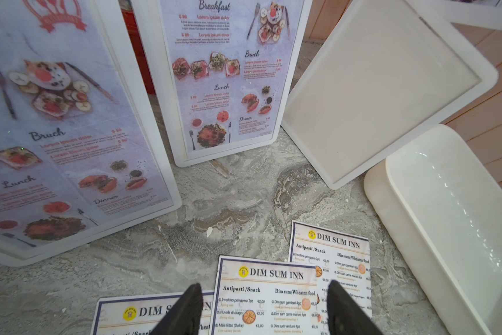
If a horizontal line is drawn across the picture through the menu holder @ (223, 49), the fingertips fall below it.
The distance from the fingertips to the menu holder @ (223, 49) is 0.201 metres.
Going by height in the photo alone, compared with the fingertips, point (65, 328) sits lower.
